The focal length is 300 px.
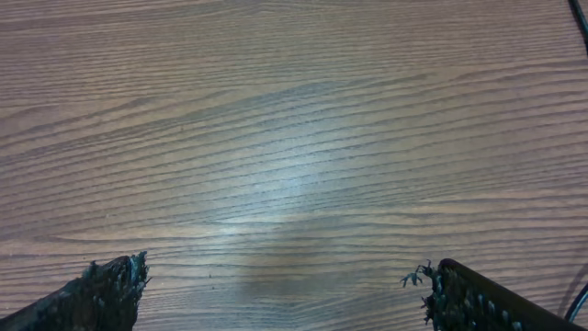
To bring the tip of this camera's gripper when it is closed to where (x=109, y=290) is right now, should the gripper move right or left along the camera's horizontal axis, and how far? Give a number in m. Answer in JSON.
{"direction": "left", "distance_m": 0.048}

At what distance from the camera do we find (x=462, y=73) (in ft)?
0.938

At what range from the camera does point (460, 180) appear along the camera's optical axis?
0.266m

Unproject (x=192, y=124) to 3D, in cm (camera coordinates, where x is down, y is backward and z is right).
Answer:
(-3.6, -27.3, -9.1)

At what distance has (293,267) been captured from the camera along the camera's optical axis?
0.250 meters

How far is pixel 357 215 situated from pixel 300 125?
3.74 inches

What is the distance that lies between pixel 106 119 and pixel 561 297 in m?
0.426

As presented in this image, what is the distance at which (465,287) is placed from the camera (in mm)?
80

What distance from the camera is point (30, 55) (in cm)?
28.5

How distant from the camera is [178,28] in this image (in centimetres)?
29.2

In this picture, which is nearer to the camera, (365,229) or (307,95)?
(365,229)

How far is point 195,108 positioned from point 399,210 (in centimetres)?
20.6

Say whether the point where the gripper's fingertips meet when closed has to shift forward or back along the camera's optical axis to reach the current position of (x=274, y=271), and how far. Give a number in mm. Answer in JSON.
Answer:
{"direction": "forward", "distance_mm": 154}

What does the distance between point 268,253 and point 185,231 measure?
0.243 ft

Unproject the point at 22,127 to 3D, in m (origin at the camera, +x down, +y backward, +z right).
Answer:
(-0.034, -0.271, -0.247)

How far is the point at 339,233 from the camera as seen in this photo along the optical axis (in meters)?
0.256

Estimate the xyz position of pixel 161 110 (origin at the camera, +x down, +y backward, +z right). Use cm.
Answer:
(-4.9, -27.5, -12.1)

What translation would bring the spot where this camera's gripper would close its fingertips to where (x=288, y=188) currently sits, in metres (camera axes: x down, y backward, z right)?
(-0.013, -0.168, -0.002)

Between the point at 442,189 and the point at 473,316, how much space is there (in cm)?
20.6

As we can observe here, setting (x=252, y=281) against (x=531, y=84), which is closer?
(x=252, y=281)

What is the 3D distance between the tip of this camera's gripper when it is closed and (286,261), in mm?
163

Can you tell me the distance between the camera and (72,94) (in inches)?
10.94

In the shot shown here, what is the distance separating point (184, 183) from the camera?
26.3cm

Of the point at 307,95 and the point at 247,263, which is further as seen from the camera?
the point at 307,95

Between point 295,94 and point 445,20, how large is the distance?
171 millimetres
